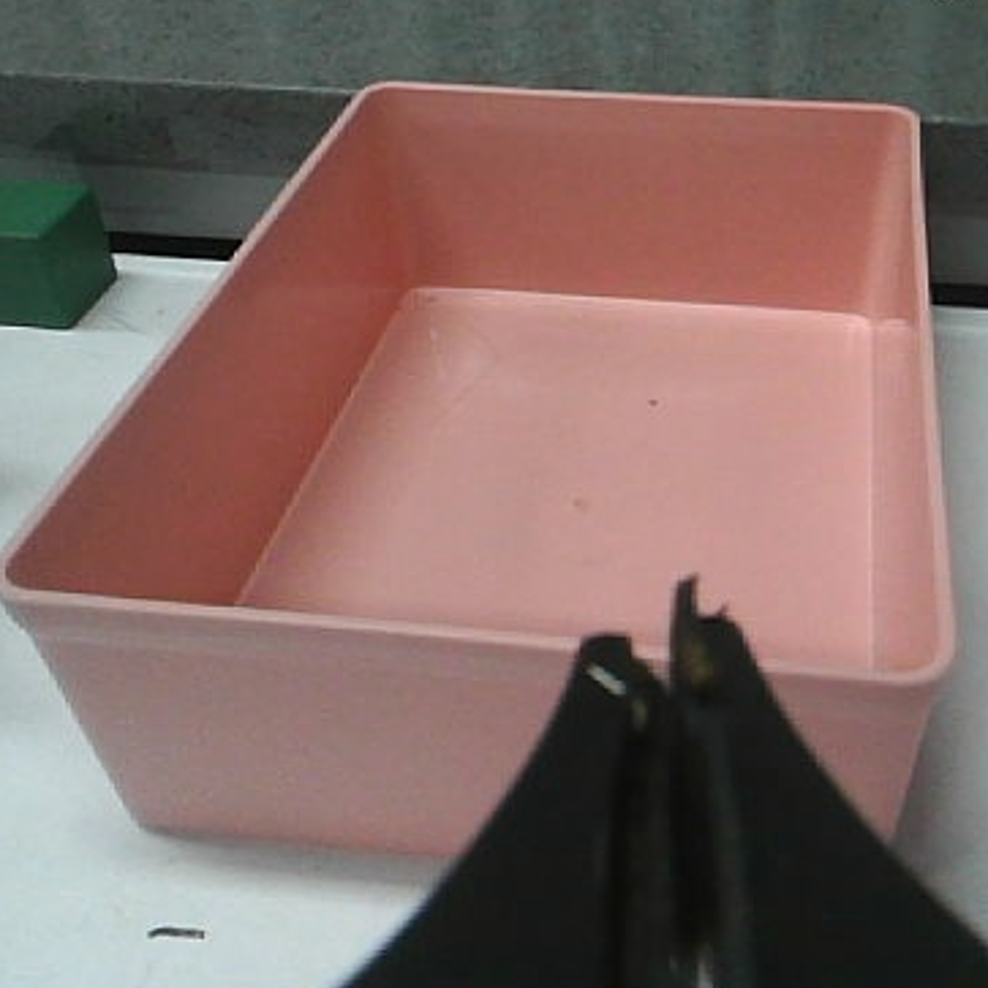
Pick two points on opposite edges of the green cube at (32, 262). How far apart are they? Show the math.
Physical size ≈ 7.0 cm
Edges: (6, 183), (53, 325)
Size in the image = √((53 - 6)² + (325 - 183)²) = 150 px
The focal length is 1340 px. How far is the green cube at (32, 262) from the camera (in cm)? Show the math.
Distance = focal length · physical size / size in the image = 1340 · 7.0 / 150 = 62.5 cm
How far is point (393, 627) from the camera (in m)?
0.32
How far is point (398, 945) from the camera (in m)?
0.07
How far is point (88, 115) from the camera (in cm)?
61.9
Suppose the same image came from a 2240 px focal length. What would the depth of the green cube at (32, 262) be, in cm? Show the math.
Distance = focal length · physical size / size in the image = 2240 · 7.0 / 150 = 104.5 cm
